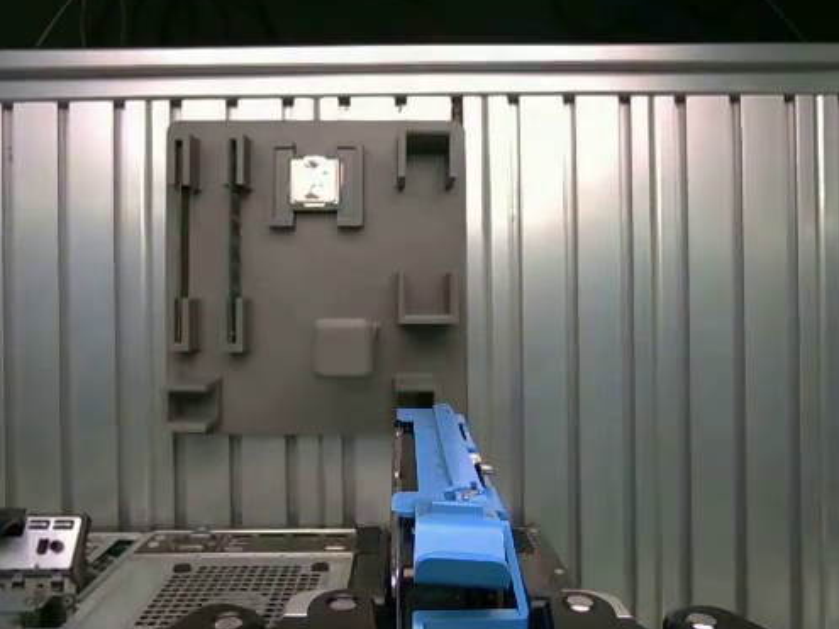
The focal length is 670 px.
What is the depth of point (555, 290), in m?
0.476
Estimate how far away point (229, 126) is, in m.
0.464
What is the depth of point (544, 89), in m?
0.477
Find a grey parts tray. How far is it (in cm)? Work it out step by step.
Pixel: (316, 234)
Edge pixels: (316, 122), (316, 433)
Apparent size = 433 - 122 = 311 px
True size ≈ 21.5 cm
Depth = focal length × true size / apparent size = 670 × 21.5 / 311 = 46.3 cm
